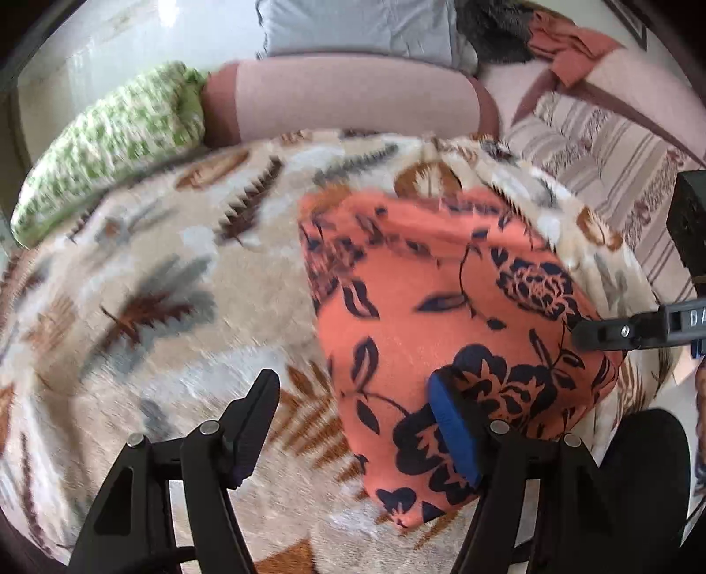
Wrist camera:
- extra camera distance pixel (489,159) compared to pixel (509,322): 0.333 m
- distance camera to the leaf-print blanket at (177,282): 0.220 m
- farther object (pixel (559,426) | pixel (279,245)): Pixel (279,245)
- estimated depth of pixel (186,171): 0.376 m
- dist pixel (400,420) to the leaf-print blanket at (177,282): 0.230 m
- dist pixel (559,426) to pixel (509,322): 0.064 m
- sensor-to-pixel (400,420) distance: 0.109 m
